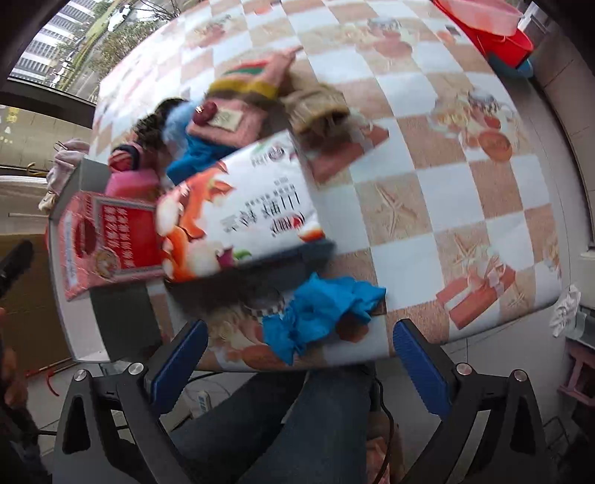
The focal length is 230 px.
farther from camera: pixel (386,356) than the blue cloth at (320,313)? yes
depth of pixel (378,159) 19.5 cm
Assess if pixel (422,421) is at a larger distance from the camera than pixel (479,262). yes
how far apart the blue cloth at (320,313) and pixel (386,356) 9.4 cm
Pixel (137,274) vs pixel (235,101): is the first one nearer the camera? yes
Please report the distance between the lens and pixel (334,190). 20.7 cm
